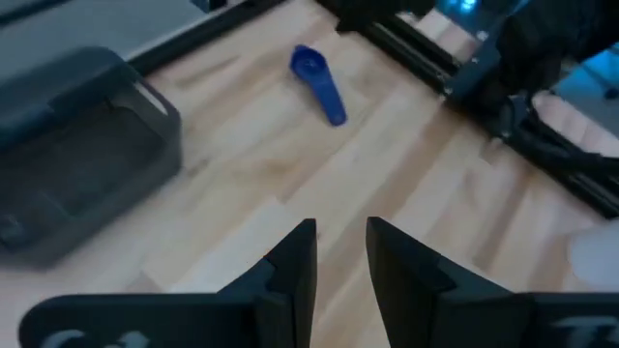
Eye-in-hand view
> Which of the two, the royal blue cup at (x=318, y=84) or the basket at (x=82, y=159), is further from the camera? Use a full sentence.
In terms of distance to the camera, between the royal blue cup at (x=318, y=84) and the basket at (x=82, y=159) the larger belongs to the royal blue cup.
